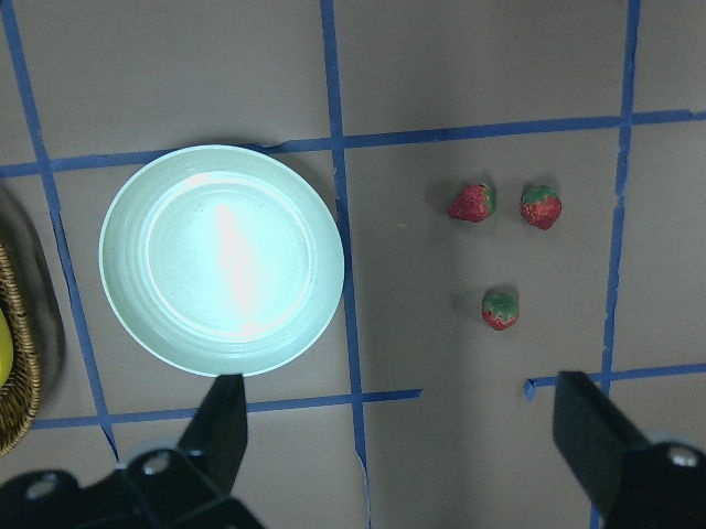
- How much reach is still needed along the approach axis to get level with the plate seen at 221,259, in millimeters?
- 277 millimeters
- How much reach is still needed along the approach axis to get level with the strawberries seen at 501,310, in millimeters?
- 277 millimeters
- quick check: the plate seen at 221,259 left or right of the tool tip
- left
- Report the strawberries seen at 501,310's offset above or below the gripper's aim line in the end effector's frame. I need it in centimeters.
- down 5.9 centimeters
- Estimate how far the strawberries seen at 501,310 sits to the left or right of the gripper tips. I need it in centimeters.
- right 10.1 centimeters
